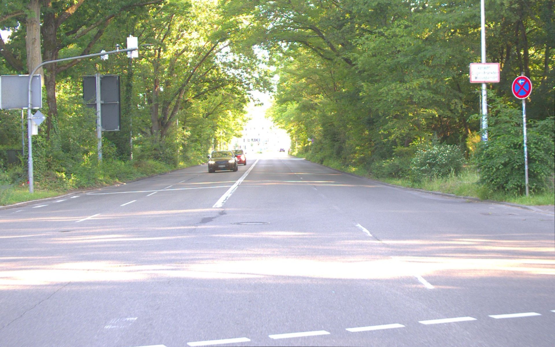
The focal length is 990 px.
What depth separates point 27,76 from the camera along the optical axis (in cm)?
3693

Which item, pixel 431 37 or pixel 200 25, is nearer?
pixel 431 37

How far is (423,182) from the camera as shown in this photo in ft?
120

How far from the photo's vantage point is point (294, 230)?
18.2m

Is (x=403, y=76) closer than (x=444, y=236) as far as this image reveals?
No

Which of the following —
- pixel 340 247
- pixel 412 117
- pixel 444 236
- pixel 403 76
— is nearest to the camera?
pixel 340 247

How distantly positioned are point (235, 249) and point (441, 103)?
91.1ft

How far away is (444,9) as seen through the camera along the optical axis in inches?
1786

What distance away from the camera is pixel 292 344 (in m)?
7.93

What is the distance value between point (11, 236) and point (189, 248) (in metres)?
5.47

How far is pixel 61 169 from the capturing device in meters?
40.5

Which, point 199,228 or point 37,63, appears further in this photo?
point 37,63

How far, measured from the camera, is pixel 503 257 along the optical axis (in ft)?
45.4

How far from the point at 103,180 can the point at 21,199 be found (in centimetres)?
1215

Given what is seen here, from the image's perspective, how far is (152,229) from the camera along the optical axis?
19.1m

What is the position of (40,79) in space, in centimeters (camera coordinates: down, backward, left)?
(-334, -3681, 874)

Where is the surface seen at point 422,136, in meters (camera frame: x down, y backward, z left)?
(-1.49, -43.73, -6.49)

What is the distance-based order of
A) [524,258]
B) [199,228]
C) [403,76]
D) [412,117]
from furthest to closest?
[412,117]
[403,76]
[199,228]
[524,258]

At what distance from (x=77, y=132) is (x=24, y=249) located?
2986 centimetres

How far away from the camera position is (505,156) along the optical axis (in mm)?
26981

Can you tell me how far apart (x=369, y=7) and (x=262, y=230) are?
96.8 ft

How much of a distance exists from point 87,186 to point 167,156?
36682mm

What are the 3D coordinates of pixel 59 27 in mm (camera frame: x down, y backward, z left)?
(-6347, -44244, 9673)
